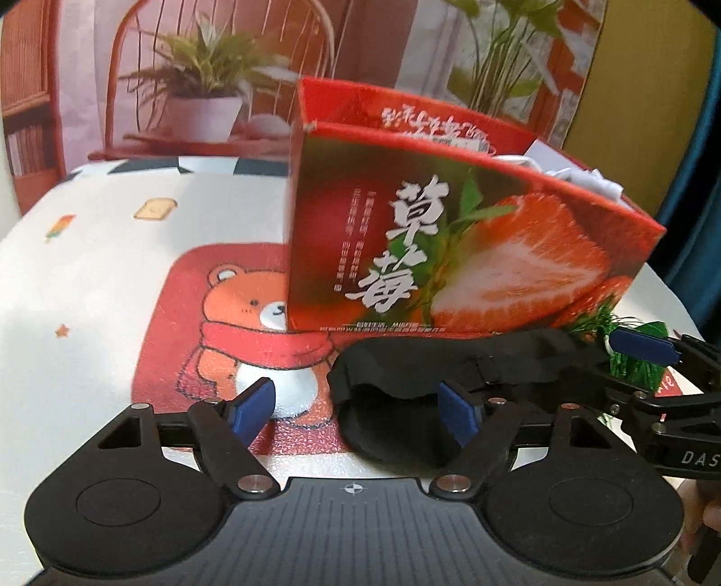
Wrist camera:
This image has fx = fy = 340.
Input: farther from camera: the tablecloth @ <112, 271> than the spot at <182, 406>?
Output: yes
Input: Figure out whether the spot at <381, 375> or the spot at <280, 177> is nearer the camera.
Output: The spot at <381, 375> is nearer.
Input: Which is the more distant of the spot at <403, 265> and the spot at <403, 441>?
Output: The farther one is the spot at <403, 265>.
Input: What's the distance to the spot at <276, 353> from the camera position?
Output: 198 millimetres, roughly.
Input: Depth to the spot at <231, 435>, please.
Output: Somewhere near 75 millimetres.
